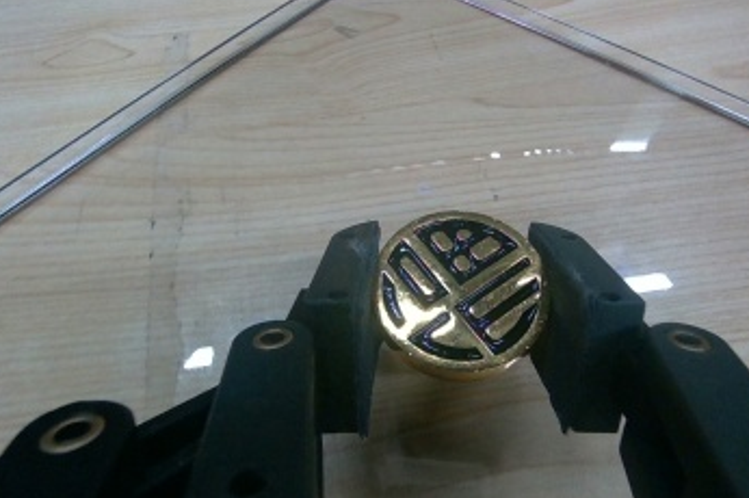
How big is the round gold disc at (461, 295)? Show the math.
Physical size ≈ 2.6 cm
Edge pixels: (375, 295), (542, 295)
Size in pixels = 542 − 375 = 167 px
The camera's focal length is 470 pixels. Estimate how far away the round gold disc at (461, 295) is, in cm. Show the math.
Depth = focal length × physical size / size in pixels = 470 × 2.6 / 167 = 7.3 cm
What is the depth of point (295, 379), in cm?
6.1
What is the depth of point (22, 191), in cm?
14.1
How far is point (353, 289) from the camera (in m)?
0.076
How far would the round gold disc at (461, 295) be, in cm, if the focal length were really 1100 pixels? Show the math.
Depth = focal length × physical size / size in pixels = 1100 × 2.6 / 167 = 17.1 cm
